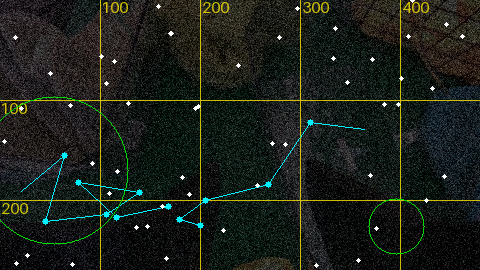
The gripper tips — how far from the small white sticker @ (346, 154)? 8.4 inches.
